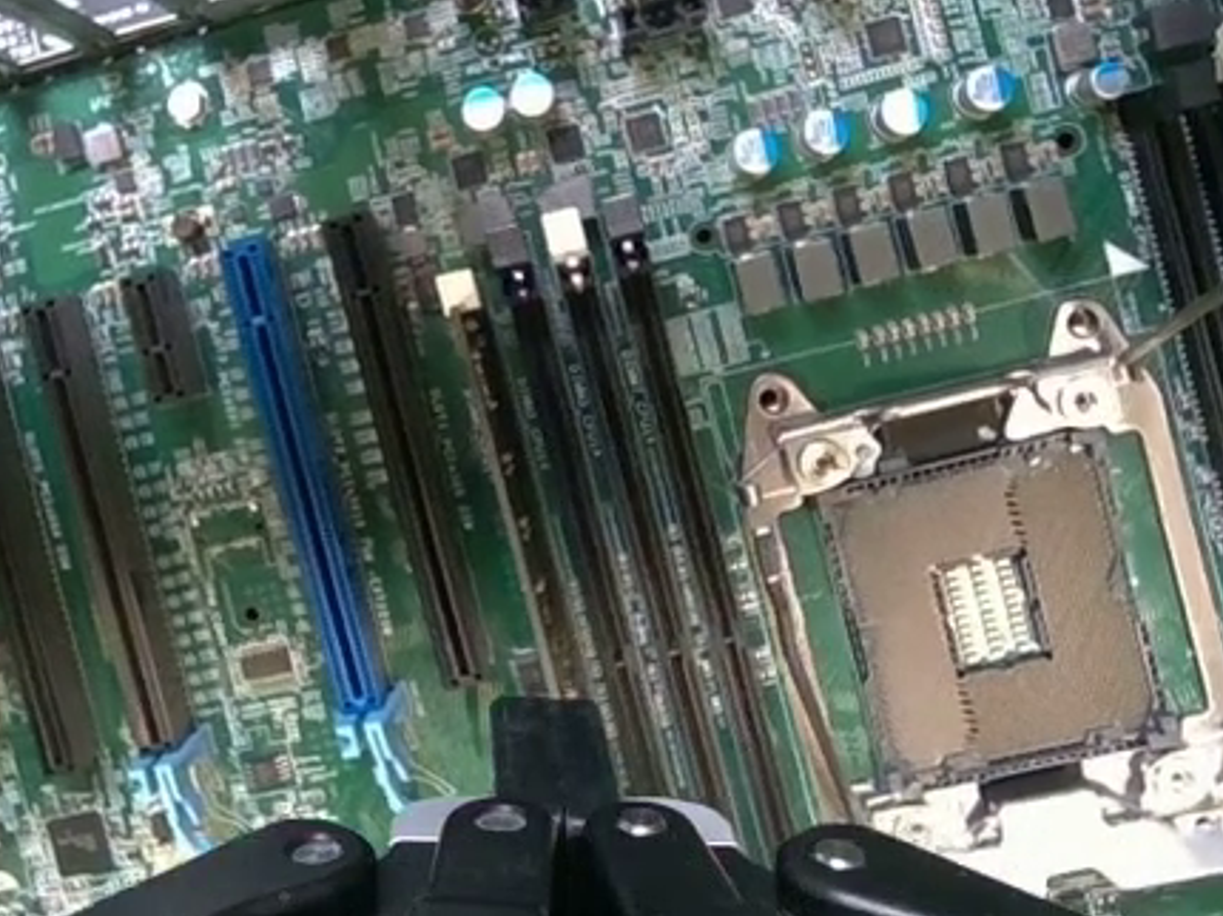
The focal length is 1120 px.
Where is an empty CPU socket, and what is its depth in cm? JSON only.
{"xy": [971, 584], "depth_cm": 20.6}
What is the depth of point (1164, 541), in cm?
20.1
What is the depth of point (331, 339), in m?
0.218
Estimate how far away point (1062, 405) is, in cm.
19.6
